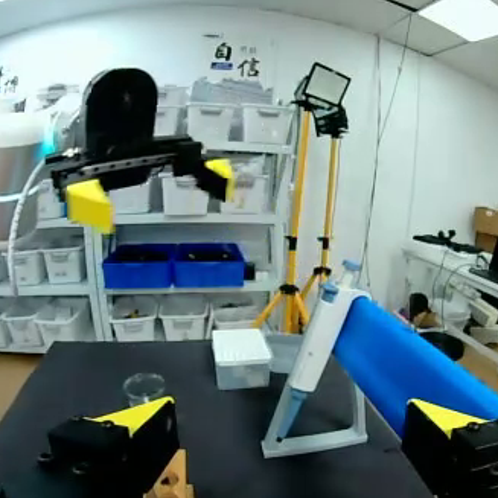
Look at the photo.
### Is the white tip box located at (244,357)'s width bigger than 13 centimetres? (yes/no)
No

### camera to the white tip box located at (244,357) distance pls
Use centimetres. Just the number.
58.3

